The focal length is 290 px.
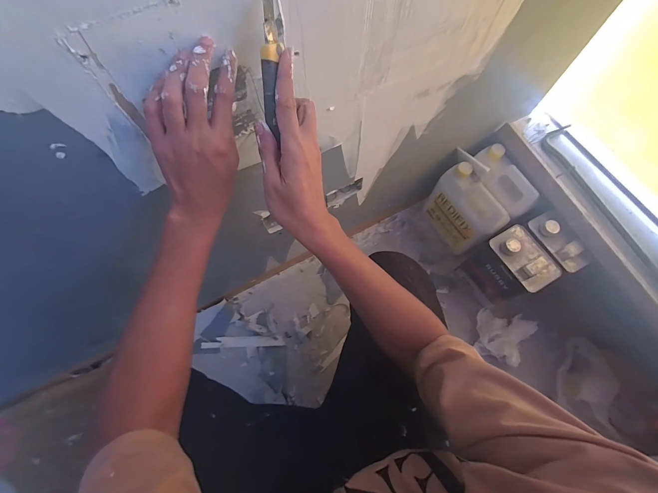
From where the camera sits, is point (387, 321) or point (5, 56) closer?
point (5, 56)

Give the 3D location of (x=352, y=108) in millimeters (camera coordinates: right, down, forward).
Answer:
(37, -221, 463)

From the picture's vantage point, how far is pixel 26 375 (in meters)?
0.880

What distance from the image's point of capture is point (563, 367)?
0.809 m

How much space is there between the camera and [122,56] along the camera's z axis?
26.5 cm

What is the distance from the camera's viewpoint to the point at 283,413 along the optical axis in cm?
51.6

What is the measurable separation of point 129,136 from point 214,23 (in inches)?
6.19

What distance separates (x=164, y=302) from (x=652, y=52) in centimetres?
109.1

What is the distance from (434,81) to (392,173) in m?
0.260

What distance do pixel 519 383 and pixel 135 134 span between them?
0.509m

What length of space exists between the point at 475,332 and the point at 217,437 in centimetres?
70.7

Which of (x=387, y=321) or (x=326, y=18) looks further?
(x=387, y=321)

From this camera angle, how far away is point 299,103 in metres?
0.326

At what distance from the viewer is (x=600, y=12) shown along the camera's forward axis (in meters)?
0.575

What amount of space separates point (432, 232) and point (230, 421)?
779mm

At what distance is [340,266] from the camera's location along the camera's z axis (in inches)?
14.58

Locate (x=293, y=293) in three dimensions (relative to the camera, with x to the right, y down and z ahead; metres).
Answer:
(-0.112, 0.149, 0.924)

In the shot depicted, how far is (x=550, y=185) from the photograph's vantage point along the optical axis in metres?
0.710

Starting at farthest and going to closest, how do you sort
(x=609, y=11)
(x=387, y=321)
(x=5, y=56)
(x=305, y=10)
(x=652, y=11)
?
(x=652, y=11), (x=609, y=11), (x=387, y=321), (x=305, y=10), (x=5, y=56)

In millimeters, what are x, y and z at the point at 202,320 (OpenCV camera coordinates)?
(-387, 227, 887)

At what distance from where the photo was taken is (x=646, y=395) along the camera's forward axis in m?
0.704

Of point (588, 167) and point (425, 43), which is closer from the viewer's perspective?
point (425, 43)

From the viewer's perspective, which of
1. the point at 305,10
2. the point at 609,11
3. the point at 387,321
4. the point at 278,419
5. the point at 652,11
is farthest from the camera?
the point at 652,11
